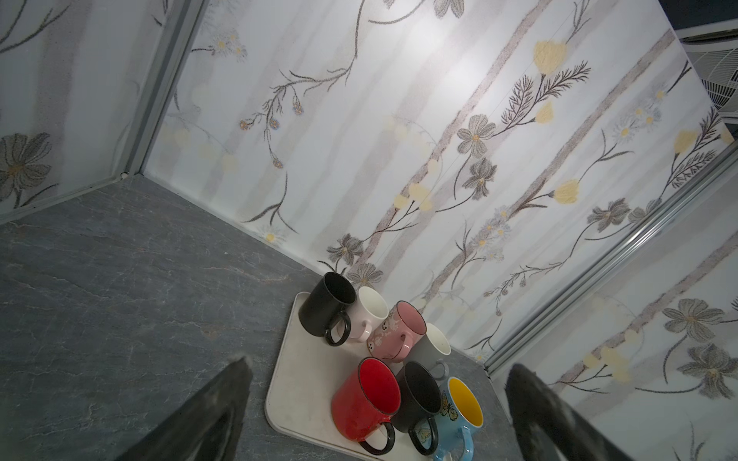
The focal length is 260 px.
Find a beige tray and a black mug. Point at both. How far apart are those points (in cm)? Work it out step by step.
Beige tray: pixel (313, 367), depth ≈ 46.5 cm
Black mug: pixel (331, 296), depth ≈ 48.9 cm
Difference in the image plane ≈ 11.7 cm
Depth difference = 48.9 − 46.5 = 2.4 cm
Distance = √(difference in the image plane² + depth difference²) = √(11.7² + 2.4²) = 11.9 cm
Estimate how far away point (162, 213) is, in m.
0.51
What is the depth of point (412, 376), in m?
0.49
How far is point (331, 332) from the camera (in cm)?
53.5
